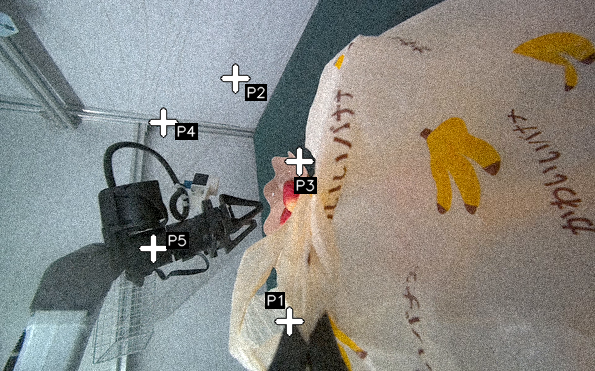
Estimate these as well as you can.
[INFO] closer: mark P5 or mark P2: mark P5
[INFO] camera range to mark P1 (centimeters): 7
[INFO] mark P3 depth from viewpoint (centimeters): 53
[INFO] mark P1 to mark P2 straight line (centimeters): 71
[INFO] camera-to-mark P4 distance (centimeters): 75
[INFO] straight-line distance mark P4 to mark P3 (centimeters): 57
